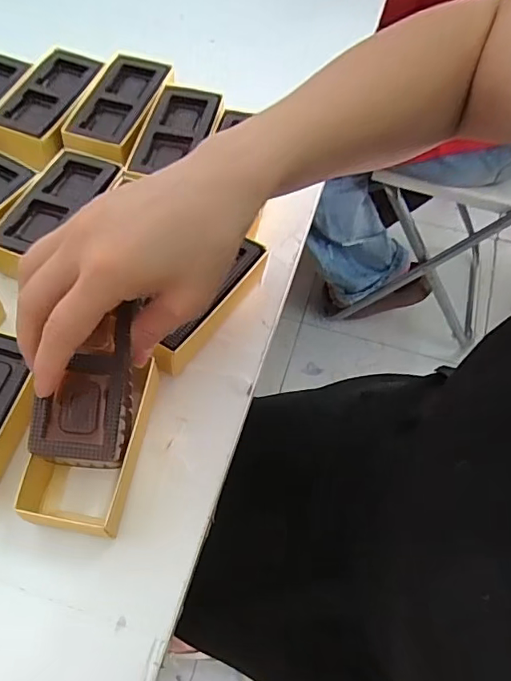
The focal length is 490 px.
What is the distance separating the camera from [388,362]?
1.24 m

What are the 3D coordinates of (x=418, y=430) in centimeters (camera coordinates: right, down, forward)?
(14.3, 8.7, 44.4)

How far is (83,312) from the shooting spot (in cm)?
23.1

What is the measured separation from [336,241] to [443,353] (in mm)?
414

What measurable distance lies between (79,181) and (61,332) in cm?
21.9

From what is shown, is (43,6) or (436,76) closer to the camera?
(436,76)

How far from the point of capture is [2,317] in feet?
1.16

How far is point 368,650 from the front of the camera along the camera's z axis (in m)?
0.39

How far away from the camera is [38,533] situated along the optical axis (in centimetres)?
26.7

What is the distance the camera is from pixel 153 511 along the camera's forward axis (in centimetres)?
28.5

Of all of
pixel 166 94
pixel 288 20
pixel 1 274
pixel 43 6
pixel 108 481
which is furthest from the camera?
pixel 288 20

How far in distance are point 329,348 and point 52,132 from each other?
3.026 ft

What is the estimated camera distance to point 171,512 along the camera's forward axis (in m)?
0.29

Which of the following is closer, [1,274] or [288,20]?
[1,274]

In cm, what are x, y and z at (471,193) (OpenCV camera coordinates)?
(36.3, -22.9, 96.1)

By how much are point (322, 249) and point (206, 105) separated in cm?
66.0

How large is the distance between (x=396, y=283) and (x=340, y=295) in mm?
121

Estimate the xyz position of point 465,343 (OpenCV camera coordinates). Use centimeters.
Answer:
(49.7, 3.1, 125.8)

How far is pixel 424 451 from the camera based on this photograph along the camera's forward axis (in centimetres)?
43.6

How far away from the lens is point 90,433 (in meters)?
0.26

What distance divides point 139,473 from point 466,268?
1287 mm

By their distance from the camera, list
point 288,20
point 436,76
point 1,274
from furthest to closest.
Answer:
point 288,20 → point 1,274 → point 436,76

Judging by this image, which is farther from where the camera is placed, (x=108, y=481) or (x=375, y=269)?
(x=375, y=269)
